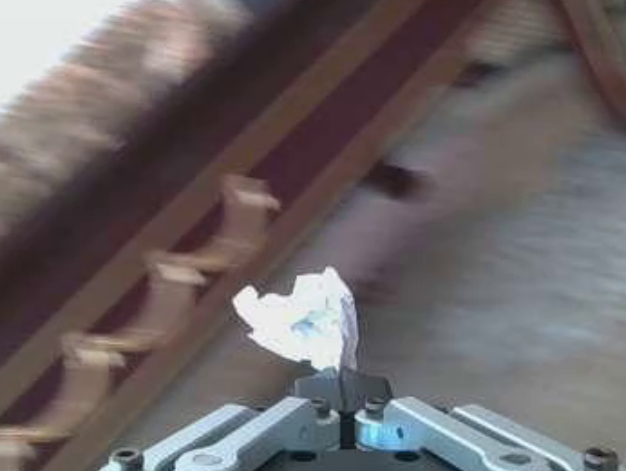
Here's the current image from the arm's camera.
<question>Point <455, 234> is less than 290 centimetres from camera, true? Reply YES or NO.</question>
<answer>YES</answer>
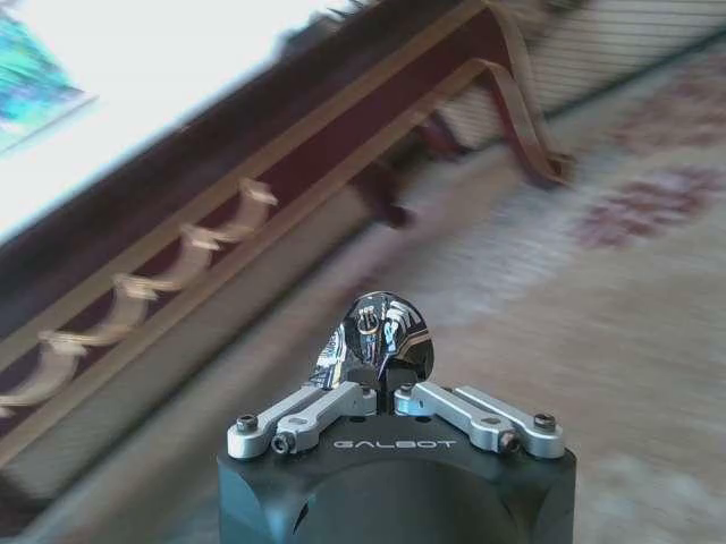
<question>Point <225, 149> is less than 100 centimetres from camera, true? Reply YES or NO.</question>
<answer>YES</answer>
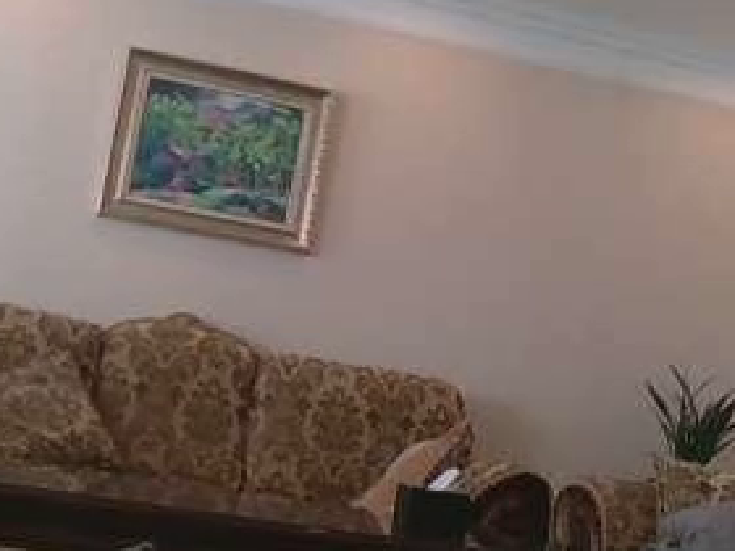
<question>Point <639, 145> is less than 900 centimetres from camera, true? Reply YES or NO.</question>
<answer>YES</answer>
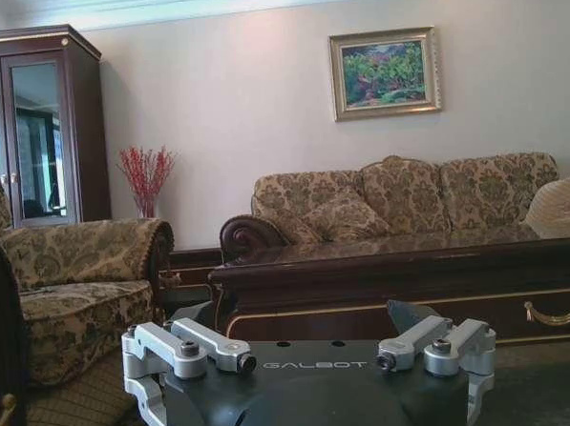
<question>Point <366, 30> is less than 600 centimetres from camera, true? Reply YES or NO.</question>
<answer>YES</answer>
